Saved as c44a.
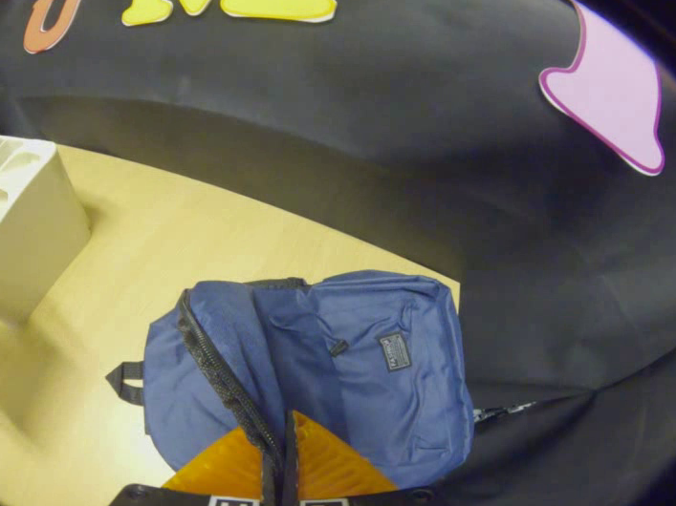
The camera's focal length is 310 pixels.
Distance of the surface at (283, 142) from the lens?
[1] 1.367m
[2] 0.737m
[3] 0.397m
3
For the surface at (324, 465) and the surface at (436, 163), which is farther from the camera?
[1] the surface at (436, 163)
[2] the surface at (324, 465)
1
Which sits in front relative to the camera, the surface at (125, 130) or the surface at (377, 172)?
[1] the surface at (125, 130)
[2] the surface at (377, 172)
2
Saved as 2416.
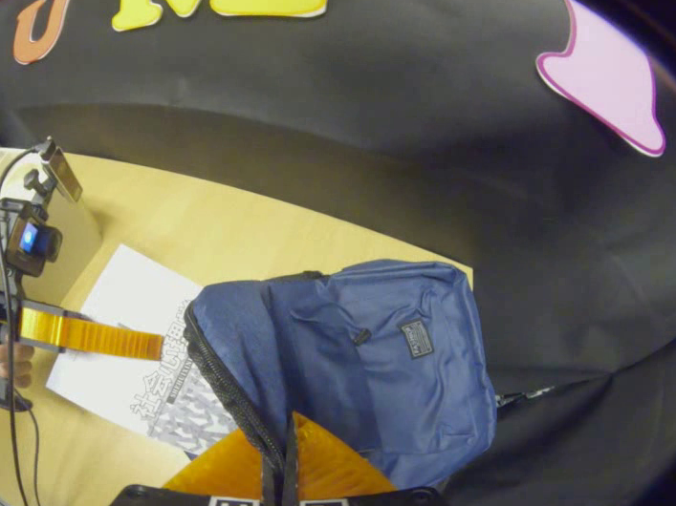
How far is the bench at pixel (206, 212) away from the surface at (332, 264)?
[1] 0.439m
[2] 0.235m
2
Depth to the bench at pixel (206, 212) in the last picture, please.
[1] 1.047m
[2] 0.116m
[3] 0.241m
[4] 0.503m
4
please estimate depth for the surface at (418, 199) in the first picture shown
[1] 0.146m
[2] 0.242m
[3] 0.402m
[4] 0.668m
3
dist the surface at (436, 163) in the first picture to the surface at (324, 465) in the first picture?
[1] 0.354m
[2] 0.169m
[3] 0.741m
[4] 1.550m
1
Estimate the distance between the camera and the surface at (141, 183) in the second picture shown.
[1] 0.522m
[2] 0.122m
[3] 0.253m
1
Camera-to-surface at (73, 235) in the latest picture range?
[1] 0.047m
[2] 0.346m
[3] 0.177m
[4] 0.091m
2
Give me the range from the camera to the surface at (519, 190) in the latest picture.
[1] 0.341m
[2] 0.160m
1
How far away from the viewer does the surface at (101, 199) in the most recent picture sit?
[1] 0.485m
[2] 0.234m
1
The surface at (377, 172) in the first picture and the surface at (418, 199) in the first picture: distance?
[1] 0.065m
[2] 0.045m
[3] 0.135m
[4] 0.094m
1
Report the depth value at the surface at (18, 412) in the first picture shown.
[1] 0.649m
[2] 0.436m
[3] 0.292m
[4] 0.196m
4
